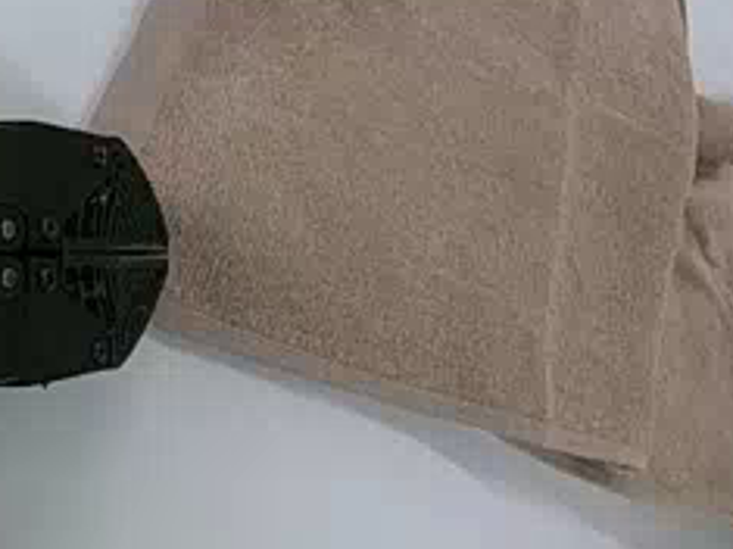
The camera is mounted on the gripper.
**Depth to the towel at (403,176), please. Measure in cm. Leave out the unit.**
26.9

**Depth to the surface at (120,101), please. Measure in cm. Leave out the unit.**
21.3

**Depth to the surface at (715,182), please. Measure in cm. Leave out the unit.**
42.7

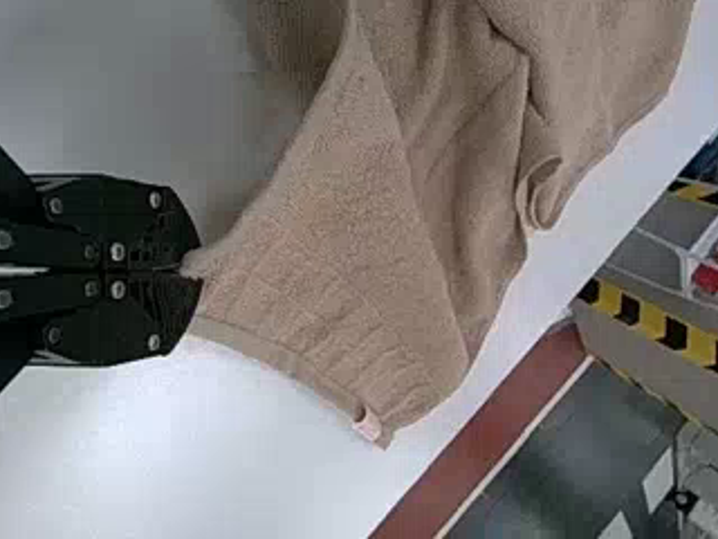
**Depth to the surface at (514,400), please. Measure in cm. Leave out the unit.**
250.3

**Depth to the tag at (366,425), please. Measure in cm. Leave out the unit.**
38.8

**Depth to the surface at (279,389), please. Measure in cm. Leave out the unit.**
32.6

